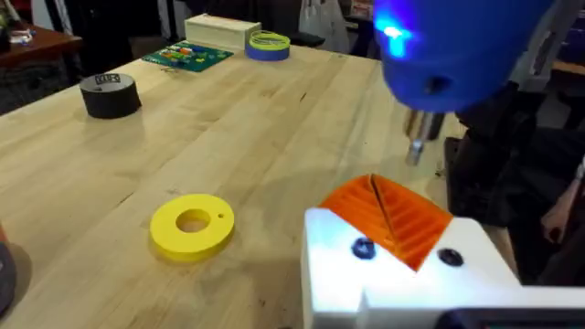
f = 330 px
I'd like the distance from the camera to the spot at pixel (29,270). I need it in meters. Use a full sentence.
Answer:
The spot at pixel (29,270) has a depth from the camera of 0.318 meters.
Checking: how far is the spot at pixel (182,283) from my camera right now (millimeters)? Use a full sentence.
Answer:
The distance between the lens and the spot at pixel (182,283) is 318 millimeters.
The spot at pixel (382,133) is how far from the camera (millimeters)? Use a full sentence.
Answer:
The spot at pixel (382,133) is at a depth of 590 millimeters.
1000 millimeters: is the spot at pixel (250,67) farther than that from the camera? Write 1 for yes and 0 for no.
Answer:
0
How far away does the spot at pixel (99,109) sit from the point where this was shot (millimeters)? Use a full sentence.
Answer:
From the viewpoint of this photo, the spot at pixel (99,109) is 551 millimeters away.
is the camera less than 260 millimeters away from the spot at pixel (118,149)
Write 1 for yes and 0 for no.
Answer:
0
